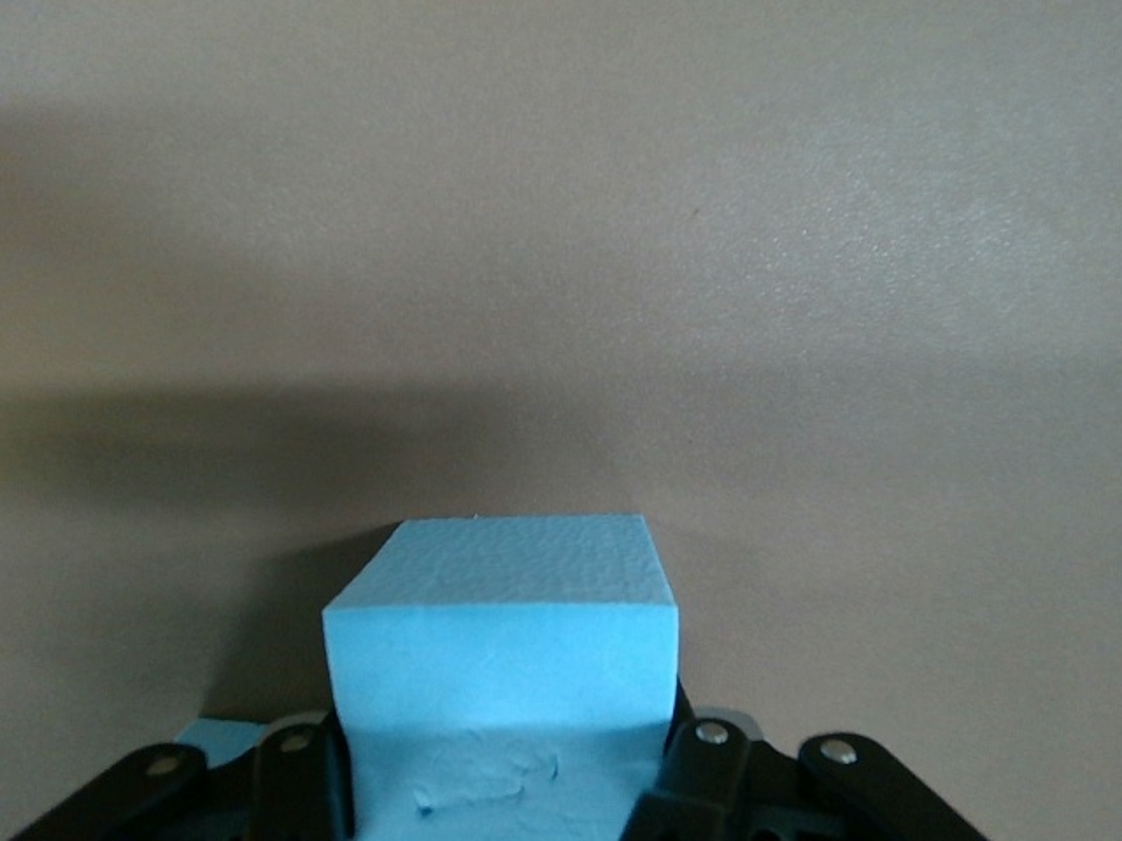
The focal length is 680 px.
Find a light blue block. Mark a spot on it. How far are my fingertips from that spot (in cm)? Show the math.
Where the fingertips would meet: at (520, 670), depth: about 16.4 cm
Light blue block: at (504, 647), depth: about 10.7 cm
Forward = object depth - fingertip depth = 10.7 - 16.4 = -5.7 cm
Right of the fingertips: about 0.1 cm
Down from the fingertips: about -2.4 cm
Straight-line distance = sqrt(forward^2 + right^2 + down^2) = sqrt((-5.7)^2 + 0.1^2 + (-2.4)^2) = 6.2 cm
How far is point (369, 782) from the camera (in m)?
0.111
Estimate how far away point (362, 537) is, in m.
0.168
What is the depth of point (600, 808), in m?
0.111
